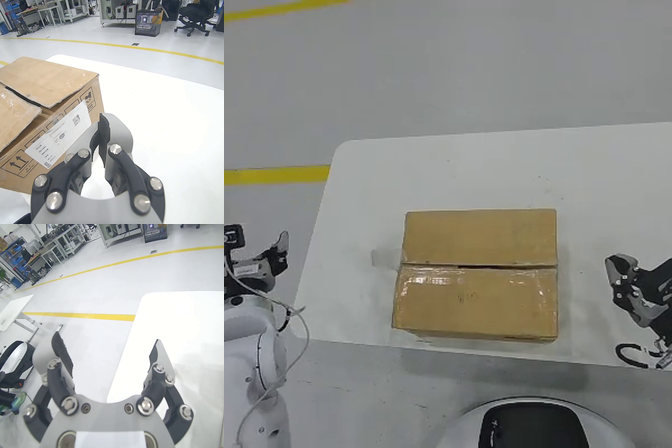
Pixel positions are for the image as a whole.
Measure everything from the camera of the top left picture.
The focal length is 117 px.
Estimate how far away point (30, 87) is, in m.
0.223
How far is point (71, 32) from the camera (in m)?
3.162
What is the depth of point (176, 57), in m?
1.675
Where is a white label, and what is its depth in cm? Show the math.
Pixel: (59, 138)
Edge pixels: (35, 160), (89, 114)
Span in pixels = √((89 − 35)² + (160 − 114)²) = 71 px
Actual span ≈ 12.8 cm
Depth = focal length × actual span / span in pixels = 117 × 12.8 / 71 = 21.1 cm
